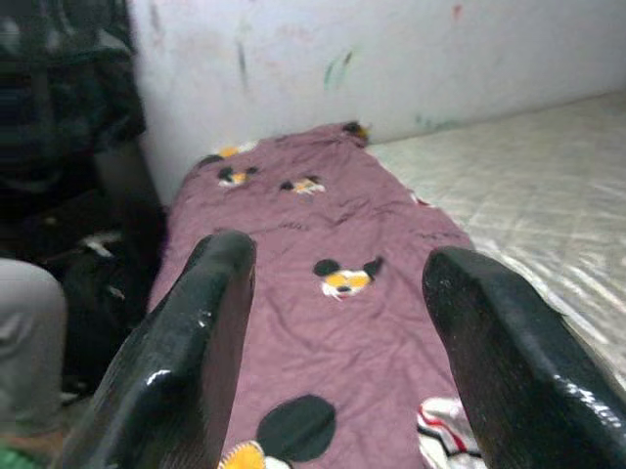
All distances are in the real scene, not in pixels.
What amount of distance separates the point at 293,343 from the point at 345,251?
0.852 ft

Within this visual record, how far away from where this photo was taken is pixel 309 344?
0.601 meters

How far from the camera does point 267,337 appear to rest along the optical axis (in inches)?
24.76

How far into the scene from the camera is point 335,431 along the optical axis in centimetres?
46.3

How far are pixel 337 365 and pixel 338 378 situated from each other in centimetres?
2.4

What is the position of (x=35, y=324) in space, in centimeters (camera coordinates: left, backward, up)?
(51.9, -73.8, -16.7)

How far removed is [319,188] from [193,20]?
2.150 ft

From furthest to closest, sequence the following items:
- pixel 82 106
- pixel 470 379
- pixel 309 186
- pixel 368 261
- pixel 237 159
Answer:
pixel 237 159
pixel 309 186
pixel 82 106
pixel 368 261
pixel 470 379

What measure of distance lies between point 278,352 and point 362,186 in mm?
589

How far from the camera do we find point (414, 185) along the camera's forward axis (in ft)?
3.550

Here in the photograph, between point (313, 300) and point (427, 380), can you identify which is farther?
point (313, 300)

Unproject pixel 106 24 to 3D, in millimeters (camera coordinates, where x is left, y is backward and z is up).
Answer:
(603, -1144, 606)

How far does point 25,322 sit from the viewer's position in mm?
720

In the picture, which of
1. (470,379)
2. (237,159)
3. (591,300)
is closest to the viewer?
(470,379)

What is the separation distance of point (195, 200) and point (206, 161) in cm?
24.3

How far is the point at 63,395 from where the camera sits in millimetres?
961

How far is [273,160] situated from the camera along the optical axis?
50.29 inches

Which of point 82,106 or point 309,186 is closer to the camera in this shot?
point 82,106

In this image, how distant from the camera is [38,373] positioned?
785mm

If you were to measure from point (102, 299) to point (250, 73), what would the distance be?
81.7 centimetres

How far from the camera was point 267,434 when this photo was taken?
1.561ft

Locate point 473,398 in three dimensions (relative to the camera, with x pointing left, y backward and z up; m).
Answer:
(-0.031, -0.077, -0.032)

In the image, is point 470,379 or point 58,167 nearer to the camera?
point 470,379
